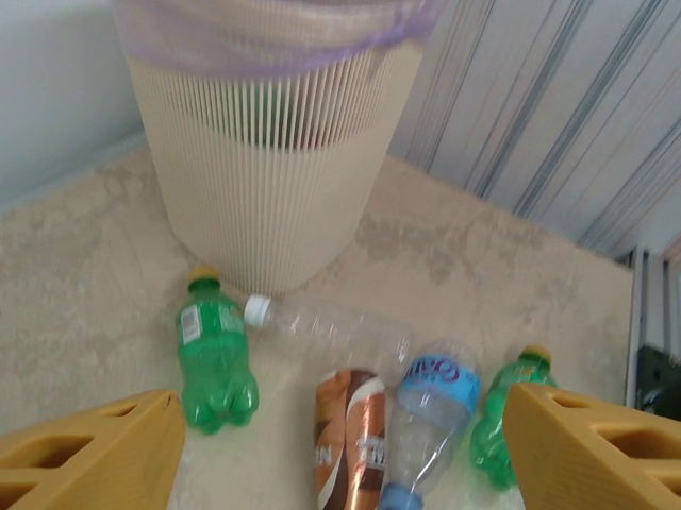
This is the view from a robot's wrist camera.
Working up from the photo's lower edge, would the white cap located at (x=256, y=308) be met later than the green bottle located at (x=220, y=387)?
yes
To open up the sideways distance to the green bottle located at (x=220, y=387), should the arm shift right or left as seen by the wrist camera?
right
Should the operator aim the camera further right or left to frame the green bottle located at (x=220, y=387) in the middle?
left
